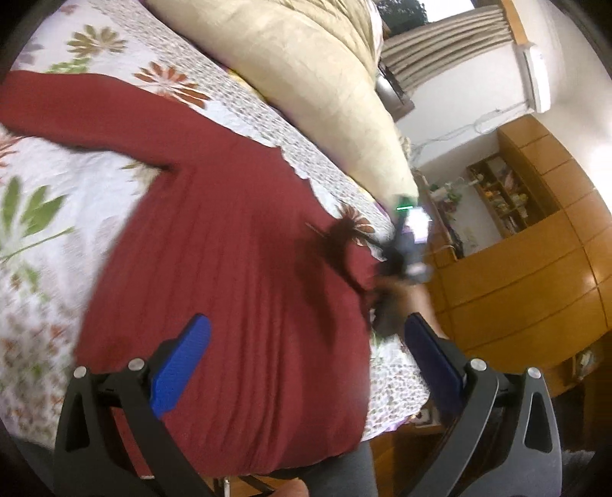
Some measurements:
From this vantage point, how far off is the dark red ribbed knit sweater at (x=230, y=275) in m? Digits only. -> 0.262
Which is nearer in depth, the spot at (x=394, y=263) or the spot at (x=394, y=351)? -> spot at (x=394, y=263)
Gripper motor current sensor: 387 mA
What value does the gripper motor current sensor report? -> 387 mA
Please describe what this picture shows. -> The picture shows a dark red garment spread out on a floral-patterned bed, viewed from above between the jaws of a gripper, with a second, blurred gripping device near the garment and furniture in the background.
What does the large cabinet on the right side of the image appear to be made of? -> The cabinet appears to be made of wood.
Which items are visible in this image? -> Visible items include a dark red garment, a floral bed covering, a cream-coloured cushion or bolster, gripper jaws, a blurred handheld device, a curtain, a wooden cabinet and a wall-mounted white unit.
